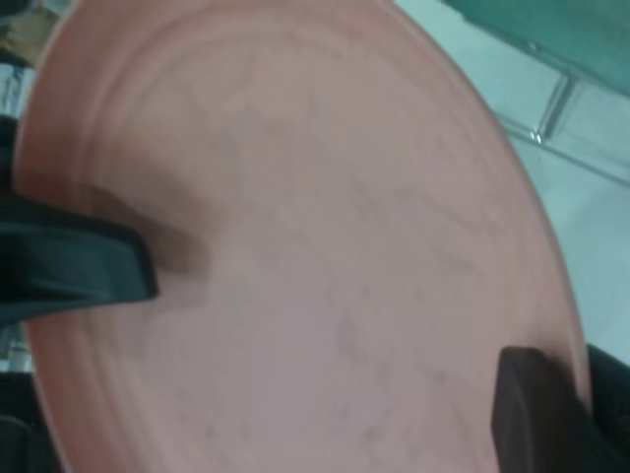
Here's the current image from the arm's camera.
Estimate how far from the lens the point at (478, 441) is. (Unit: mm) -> about 136 mm
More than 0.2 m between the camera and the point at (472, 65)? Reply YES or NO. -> YES
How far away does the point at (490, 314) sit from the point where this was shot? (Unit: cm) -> about 13.2 cm
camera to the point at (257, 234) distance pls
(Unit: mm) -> about 171 mm
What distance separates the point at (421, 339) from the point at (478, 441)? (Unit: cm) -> about 2.6 cm
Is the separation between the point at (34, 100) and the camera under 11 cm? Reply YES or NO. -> NO
